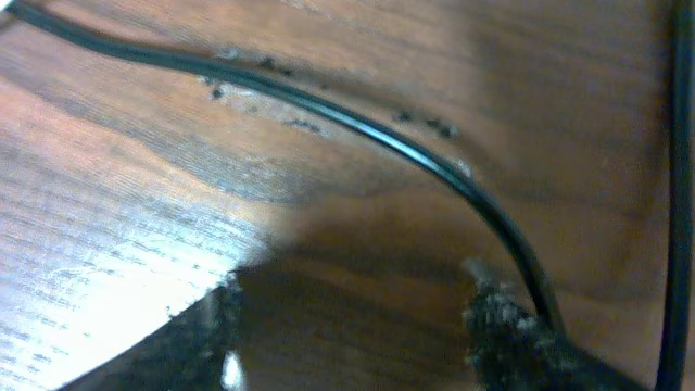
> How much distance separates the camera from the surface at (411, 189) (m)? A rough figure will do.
about 0.10 m
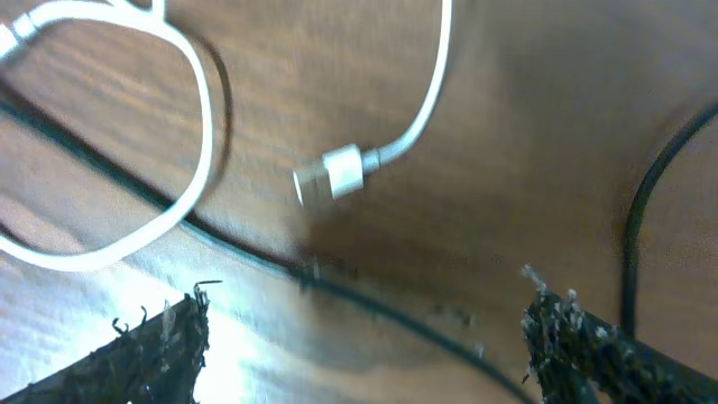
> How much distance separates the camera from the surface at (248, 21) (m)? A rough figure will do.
about 0.15 m
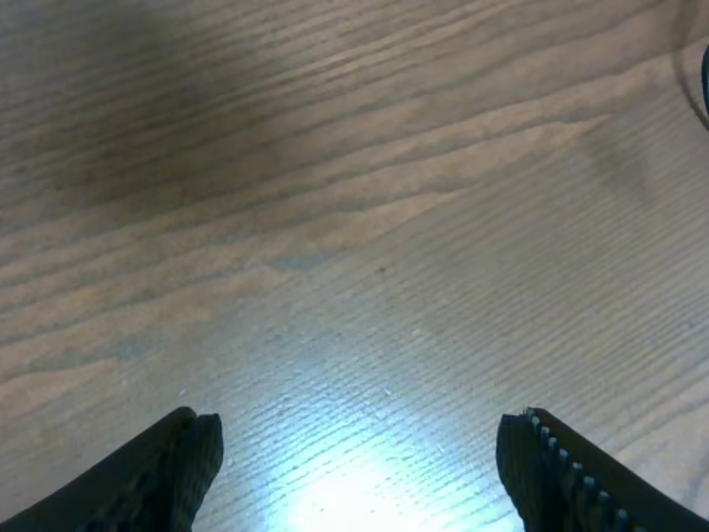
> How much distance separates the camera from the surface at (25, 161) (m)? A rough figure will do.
about 0.21 m
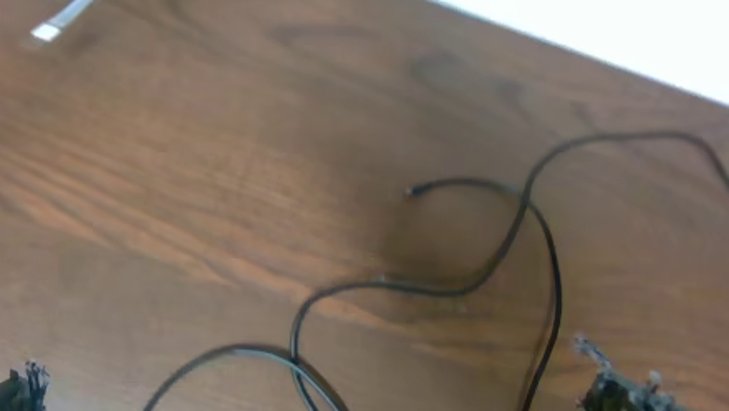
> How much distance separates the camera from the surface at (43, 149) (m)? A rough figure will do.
about 0.42 m
